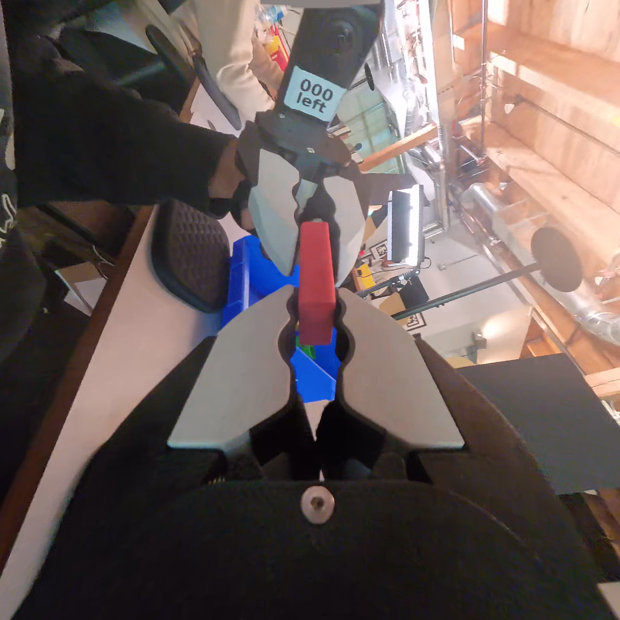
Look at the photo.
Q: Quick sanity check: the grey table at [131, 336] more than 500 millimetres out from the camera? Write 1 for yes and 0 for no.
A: 0
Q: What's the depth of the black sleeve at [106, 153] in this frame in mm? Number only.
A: 269
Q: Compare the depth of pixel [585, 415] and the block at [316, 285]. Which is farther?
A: pixel [585, 415]
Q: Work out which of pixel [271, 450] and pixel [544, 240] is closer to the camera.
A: pixel [271, 450]
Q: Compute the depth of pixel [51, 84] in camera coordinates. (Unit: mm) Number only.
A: 240
